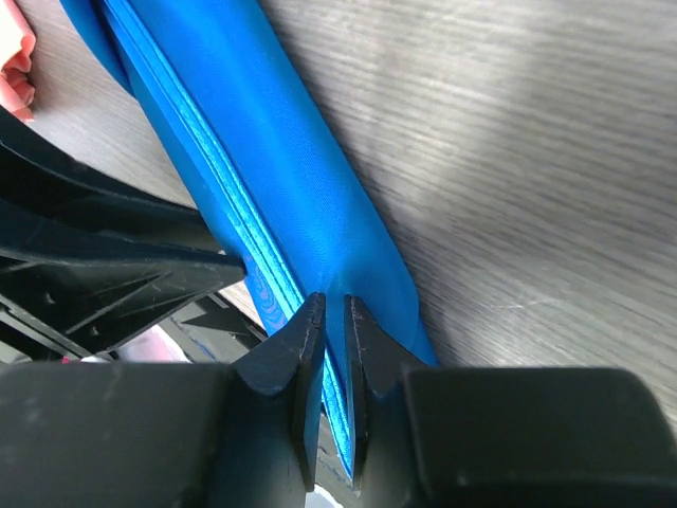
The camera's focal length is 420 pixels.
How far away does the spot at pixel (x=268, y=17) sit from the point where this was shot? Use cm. Roughly 13.8 cm
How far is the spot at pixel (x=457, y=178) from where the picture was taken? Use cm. Roughly 12.0 cm
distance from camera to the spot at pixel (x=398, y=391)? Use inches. Roughly 1.6 in
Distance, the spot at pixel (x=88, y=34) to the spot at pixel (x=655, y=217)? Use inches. Roughly 8.0 in
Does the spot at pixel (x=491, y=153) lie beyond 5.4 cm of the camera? Yes
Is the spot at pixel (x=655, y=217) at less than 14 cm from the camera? Yes
